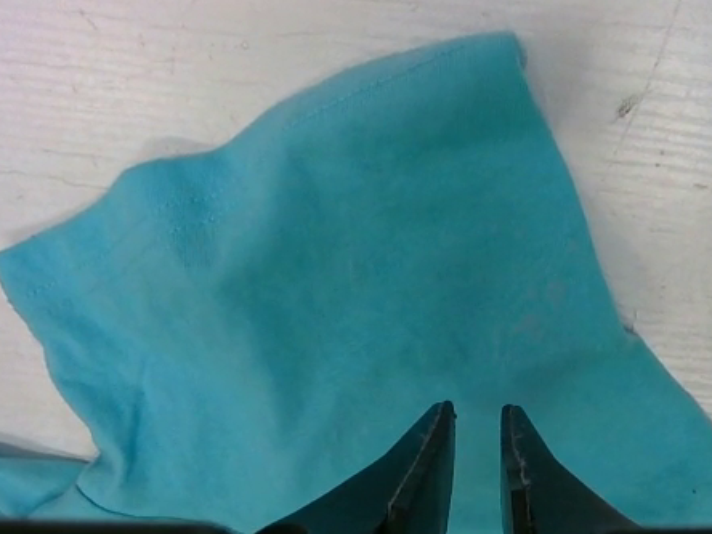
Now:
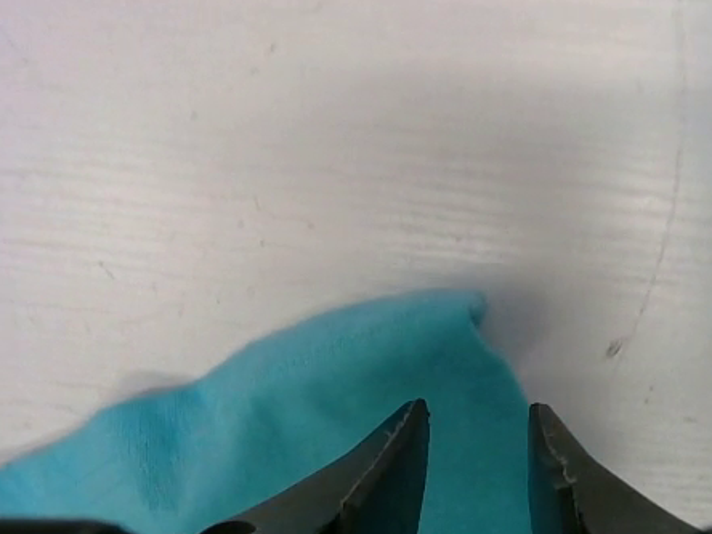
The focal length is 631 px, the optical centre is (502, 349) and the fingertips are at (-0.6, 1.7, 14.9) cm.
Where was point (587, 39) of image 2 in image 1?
out of view
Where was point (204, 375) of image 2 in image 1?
[229, 139]
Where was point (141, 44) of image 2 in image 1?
out of view
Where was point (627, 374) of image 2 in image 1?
[639, 136]
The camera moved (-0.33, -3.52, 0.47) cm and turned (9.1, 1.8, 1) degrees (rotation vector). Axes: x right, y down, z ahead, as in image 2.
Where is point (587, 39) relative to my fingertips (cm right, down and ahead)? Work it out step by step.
Same point in image 1: out of view, so can't triangulate
Depth ≈ 14.5 cm
Right of the camera = (x - centre x) * depth / focal length = (587 - 502) * 14.5 / 631 = 2.0 cm
Down from the camera = (y - centre y) * depth / focal length = (39 - 349) * 14.5 / 631 = -7.1 cm
From the fingertips = (right, down, depth) - fingertips = (2.0, -7.1, 14.5) - (-0.6, 1.7, 14.9) = (2.6, -8.8, -0.4) cm
Between the fingers? no
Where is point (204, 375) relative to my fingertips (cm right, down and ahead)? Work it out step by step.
Same point in image 1: (229, 139)
Lens distortion: small
Without the rotation = (229, 139) rotated by (-9.1, -1.8, -1) degrees = (213, 248)
Shift in y = 248 - 375 = -127 px
Pixels from centre = 248 - 349 = -101 px
Depth = (focal length * move down - pixels from centre * move ahead) / shift = (631 * (-3.52) - (-101) * 0.47) / (-127) = (-2221.12 - (-47.47)) / (-127) = -2173.65 / (-127) = 17.1 cm
Right of the camera = (x - centre x) * depth / focal length = (204 - 502) * 17.1 / 631 = -8.1 cm
Down from the camera = (y - centre y) * depth / focal length = (375 - 349) * 17.1 / 631 = 0.7 cm
From the fingertips = (right, down, depth) - fingertips = (-8.1, 0.7, 17.1) - (-0.6, 1.7, 14.9) = (-7.5, -1.0, 2.2) cm
Between the fingers? no
